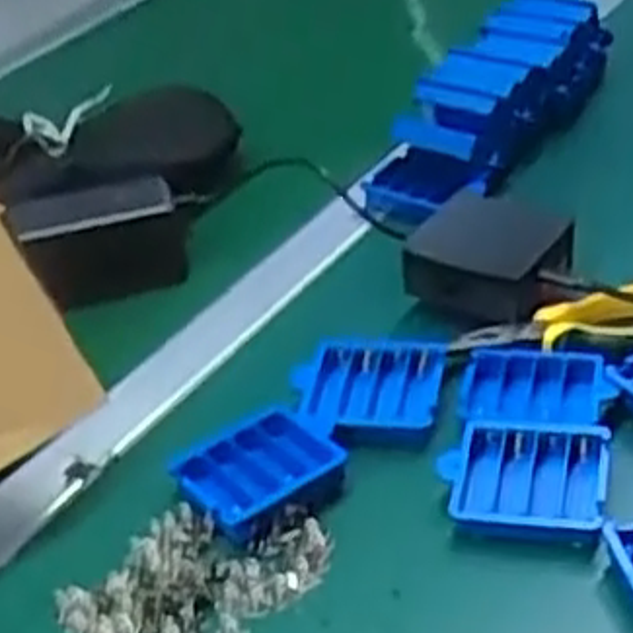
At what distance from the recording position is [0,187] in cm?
91.3

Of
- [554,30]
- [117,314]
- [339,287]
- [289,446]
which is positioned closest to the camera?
[289,446]

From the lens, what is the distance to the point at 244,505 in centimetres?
57.1

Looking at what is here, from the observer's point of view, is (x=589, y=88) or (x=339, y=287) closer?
(x=339, y=287)

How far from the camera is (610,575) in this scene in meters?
0.521

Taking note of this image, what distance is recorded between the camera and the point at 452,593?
53.8 cm

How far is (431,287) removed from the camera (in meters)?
0.687

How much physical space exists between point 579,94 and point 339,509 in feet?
1.384

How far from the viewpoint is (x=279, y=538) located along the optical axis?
0.557m

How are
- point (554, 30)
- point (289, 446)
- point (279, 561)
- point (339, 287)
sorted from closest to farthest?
1. point (279, 561)
2. point (289, 446)
3. point (339, 287)
4. point (554, 30)

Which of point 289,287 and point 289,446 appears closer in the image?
point 289,446

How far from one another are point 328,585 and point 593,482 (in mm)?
132

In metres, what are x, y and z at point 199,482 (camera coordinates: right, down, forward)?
(-0.058, 0.082, 0.596)

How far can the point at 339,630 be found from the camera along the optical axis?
0.527 meters

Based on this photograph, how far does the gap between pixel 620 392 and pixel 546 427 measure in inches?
1.73

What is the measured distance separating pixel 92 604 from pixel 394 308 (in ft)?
0.824

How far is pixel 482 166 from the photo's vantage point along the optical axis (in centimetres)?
81.2

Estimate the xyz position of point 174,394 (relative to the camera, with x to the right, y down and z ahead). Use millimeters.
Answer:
(-77, 43, 657)

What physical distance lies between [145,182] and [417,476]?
0.963 feet

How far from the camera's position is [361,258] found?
2.251ft

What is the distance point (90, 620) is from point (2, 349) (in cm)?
13.1

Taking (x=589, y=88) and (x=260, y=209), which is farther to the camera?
(x=589, y=88)

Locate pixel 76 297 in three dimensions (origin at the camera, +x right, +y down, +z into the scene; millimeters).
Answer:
(-152, -12, 773)
